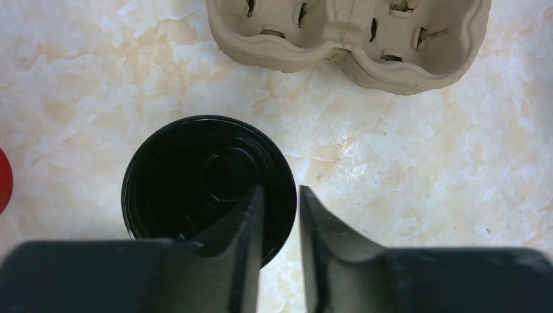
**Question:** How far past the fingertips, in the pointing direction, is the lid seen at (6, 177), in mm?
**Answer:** The lid seen at (6, 177) is 71 mm ahead.

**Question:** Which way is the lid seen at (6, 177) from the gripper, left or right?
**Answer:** That's left.

